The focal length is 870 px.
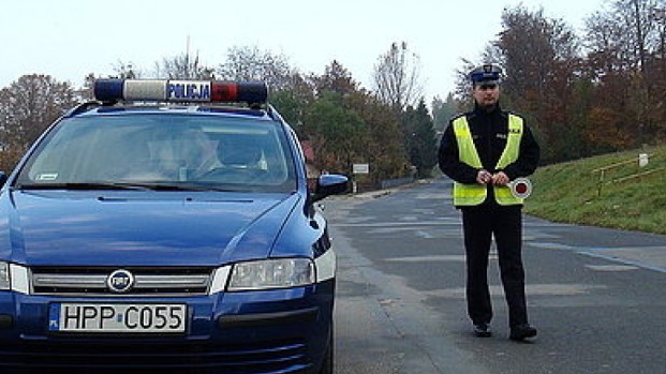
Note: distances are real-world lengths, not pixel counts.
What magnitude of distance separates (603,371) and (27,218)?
3423 millimetres

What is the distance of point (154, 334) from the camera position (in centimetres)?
362

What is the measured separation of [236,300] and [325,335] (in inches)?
22.2

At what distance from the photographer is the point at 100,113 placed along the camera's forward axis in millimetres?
5951

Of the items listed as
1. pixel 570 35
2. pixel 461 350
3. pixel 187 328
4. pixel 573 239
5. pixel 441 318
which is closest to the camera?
pixel 187 328

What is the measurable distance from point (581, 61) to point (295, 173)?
6575cm

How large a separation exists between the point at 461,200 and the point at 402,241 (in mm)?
10126

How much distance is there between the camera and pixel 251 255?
12.7 feet

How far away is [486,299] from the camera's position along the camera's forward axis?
6.43m

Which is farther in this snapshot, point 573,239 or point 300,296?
point 573,239

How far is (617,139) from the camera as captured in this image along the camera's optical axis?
203 ft

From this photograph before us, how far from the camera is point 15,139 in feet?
239

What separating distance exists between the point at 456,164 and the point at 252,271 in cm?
280

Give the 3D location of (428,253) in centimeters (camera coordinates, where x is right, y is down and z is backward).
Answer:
(148, 103, -1347)

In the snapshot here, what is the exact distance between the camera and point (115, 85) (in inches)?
254

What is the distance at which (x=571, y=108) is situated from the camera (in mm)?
67634

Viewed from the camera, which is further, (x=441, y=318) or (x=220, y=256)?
(x=441, y=318)

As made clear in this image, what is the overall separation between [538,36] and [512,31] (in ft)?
7.39

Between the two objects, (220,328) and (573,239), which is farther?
(573,239)

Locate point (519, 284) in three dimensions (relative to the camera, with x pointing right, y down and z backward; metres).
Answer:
(1.34, 0.70, -6.21)

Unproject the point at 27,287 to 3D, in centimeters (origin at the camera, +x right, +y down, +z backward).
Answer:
(-129, 43, -368)

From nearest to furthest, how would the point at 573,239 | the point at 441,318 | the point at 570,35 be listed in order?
the point at 441,318 < the point at 573,239 < the point at 570,35

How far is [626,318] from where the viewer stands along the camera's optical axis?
22.8 ft
